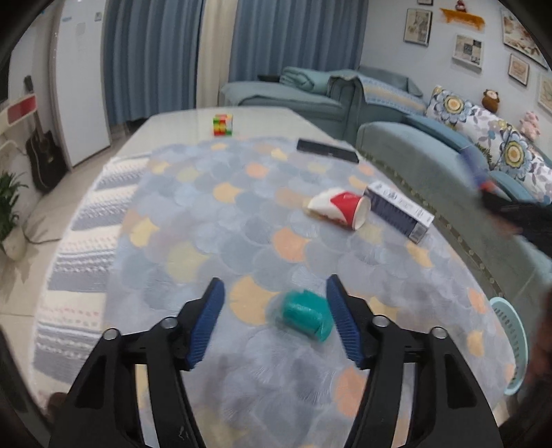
In this image, the depth of the red paper cup at (341,209) is roughly 12 inches.
Of the surface at (190,211) and the teal bag at (305,314), the one farther from the camera is the surface at (190,211).
The estimated depth of the colour cube at (223,125) from the camera is 22 inches.
The depth of the phone at (327,151) is 21 inches.
Along the camera's viewing axis, the dark carton at (398,210) is 12 inches out.
The segment joining the red paper cup at (341,209) and the teal bag at (305,314) has a length of 7 inches.
The segment joining the surface at (370,169) and the colour cube at (223,125) has a length of 17 inches.
